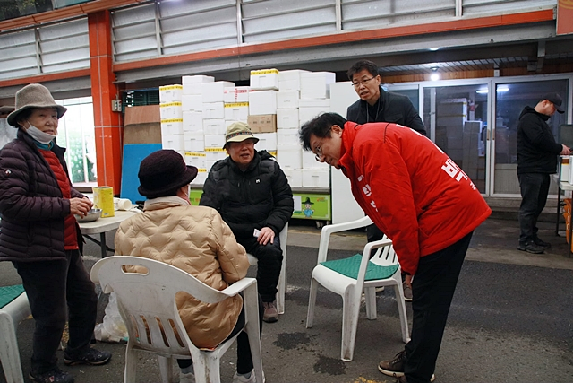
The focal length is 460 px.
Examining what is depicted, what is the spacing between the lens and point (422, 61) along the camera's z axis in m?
6.59

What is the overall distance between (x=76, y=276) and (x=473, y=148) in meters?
6.94

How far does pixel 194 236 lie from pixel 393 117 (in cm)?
211

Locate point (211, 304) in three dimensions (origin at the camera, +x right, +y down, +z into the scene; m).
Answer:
(-0.32, 0.48, 1.94)

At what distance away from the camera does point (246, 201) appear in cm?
343

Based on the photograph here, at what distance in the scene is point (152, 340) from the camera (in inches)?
76.9

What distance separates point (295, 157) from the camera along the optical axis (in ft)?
20.8

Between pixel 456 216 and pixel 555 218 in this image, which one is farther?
pixel 555 218

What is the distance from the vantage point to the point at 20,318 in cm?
243

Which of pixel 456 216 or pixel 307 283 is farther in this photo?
pixel 307 283

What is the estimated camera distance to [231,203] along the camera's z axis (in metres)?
3.45

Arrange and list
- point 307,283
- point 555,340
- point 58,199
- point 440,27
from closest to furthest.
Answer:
point 58,199 < point 555,340 < point 307,283 < point 440,27

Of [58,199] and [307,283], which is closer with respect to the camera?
[58,199]

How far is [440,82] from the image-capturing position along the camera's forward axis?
7867 millimetres

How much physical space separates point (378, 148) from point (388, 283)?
3.84 feet

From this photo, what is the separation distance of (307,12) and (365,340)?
5.63 metres

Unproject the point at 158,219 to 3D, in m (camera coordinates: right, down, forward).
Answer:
(-0.55, 0.12, 1.97)

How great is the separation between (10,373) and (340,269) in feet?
6.34

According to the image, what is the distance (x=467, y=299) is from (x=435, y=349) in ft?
5.76

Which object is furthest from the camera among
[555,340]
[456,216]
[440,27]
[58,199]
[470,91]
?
[470,91]

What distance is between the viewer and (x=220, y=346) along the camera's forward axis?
1.98m

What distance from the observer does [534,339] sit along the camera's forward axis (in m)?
3.00

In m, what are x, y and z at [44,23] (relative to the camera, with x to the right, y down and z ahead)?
(-5.22, -3.61, 9.87)
